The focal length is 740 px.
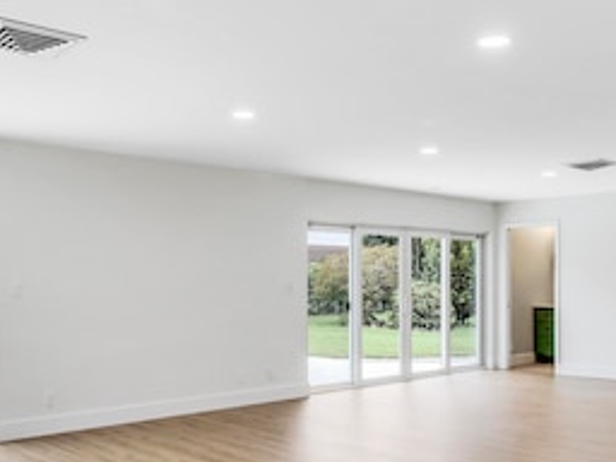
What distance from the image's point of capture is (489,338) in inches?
443

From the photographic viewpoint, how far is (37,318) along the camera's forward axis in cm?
635

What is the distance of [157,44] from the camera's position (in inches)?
153

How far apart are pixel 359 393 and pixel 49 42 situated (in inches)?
235

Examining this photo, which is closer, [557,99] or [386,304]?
[557,99]

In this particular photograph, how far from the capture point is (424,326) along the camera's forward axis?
34.0 ft

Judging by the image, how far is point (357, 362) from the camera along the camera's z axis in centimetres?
925

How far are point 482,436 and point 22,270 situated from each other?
4.18 metres

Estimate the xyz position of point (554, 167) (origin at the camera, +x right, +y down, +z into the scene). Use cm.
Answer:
(261, -65, 804)

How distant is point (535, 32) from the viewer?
3749 millimetres

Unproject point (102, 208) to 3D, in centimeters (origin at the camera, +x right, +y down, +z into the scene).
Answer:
(-191, -19, 688)

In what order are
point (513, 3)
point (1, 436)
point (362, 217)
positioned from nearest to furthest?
1. point (513, 3)
2. point (1, 436)
3. point (362, 217)

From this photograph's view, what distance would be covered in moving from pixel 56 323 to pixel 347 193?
4079 mm

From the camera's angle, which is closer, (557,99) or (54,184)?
(557,99)

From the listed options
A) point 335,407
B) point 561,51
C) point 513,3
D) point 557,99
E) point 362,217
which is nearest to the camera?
point 513,3

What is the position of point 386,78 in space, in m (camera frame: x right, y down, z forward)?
(0.46, -0.89, 4.55)

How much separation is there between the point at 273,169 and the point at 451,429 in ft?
11.0

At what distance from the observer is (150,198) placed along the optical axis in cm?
724

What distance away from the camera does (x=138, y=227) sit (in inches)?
281

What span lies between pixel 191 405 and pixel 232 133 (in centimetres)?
293

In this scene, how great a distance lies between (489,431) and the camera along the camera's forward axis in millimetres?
6419

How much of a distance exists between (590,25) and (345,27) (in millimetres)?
1153
